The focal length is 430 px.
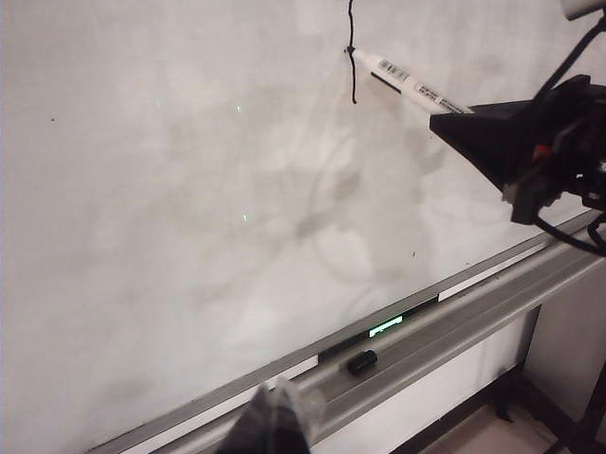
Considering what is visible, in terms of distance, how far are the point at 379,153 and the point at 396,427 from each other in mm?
1118

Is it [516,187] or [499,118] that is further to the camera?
[499,118]

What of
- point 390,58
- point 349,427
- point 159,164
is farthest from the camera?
point 349,427

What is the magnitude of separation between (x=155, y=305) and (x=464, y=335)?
354 millimetres

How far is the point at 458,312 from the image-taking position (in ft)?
1.78

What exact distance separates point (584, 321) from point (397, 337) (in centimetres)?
104.2

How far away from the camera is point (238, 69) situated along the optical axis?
28.6 cm

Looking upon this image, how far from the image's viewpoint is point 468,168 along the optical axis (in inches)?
18.52

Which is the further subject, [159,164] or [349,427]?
[349,427]

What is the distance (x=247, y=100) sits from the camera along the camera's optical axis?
11.75 inches

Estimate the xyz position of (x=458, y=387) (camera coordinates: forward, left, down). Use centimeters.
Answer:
(139.0, -50.2, 52.0)

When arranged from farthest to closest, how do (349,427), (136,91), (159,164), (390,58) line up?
(349,427), (390,58), (159,164), (136,91)

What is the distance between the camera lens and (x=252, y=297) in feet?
1.24

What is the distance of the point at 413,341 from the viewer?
50.1cm

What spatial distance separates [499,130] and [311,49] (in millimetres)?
142

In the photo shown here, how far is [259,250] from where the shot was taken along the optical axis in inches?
14.16

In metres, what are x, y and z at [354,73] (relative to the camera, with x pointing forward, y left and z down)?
(0.338, -0.041, -0.120)

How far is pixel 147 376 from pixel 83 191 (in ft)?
0.54

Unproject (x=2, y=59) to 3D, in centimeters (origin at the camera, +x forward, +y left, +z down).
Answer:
(21.9, 15.1, -8.4)

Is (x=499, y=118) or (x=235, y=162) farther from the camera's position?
(x=235, y=162)

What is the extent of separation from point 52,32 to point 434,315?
0.47 m

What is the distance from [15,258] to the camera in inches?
10.29

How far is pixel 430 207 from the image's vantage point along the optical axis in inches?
18.21
